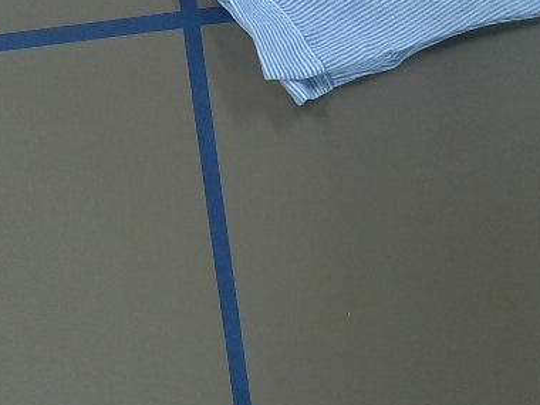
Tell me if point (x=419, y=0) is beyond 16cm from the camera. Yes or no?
Yes
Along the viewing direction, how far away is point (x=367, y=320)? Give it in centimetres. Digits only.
38.4
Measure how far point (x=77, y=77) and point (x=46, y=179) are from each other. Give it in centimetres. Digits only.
6.2
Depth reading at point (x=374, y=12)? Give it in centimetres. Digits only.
38.4
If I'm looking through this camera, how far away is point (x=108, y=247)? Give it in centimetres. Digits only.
37.5
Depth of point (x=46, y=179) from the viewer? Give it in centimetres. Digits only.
37.4
